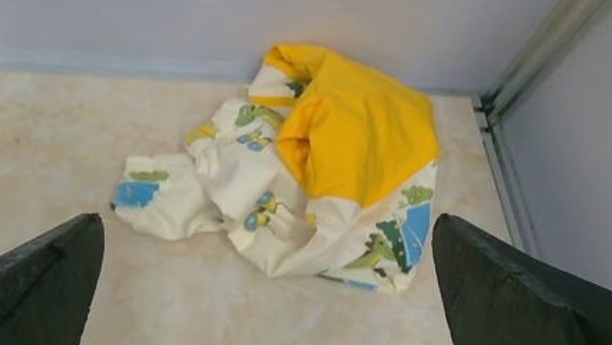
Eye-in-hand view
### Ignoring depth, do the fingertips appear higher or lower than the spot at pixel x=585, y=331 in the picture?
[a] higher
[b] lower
a

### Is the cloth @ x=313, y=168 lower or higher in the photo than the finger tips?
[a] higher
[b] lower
a

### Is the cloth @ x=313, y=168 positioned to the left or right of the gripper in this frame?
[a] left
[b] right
b

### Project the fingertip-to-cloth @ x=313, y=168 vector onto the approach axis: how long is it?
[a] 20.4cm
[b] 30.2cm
a

